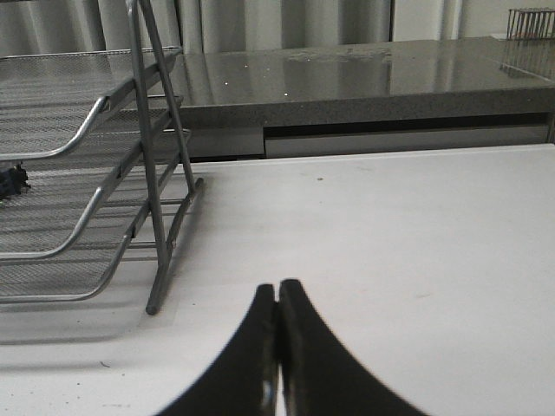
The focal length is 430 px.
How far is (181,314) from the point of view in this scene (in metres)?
0.383

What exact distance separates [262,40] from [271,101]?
2.348 feet

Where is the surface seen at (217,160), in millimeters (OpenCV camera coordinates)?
(-96, -62, 710)

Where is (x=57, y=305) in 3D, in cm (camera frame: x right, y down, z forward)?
(-20.2, 10.0, 40.2)

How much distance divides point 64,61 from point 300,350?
64.7cm

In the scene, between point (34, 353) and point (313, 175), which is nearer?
point (34, 353)

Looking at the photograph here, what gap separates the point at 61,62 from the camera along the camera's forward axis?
0.607 metres

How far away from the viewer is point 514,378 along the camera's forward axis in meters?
0.306

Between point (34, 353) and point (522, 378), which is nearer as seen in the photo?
point (522, 378)

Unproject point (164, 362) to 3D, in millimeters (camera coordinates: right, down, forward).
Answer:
(-86, 128, 335)

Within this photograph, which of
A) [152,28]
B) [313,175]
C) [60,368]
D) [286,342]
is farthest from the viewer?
[313,175]

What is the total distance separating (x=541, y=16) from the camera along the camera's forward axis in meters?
1.078

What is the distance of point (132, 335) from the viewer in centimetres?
36.2

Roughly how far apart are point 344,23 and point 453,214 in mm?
919

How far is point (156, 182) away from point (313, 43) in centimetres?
105.1

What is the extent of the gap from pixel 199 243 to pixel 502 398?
12.57 inches

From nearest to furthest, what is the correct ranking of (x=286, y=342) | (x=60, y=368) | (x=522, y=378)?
(x=286, y=342)
(x=522, y=378)
(x=60, y=368)

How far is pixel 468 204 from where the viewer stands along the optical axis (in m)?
0.529

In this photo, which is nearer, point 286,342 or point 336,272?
point 286,342

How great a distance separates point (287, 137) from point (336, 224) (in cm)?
22.9

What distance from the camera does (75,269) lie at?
44.2 cm

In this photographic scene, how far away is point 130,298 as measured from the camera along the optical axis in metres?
0.405

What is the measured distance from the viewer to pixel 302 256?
1.480ft
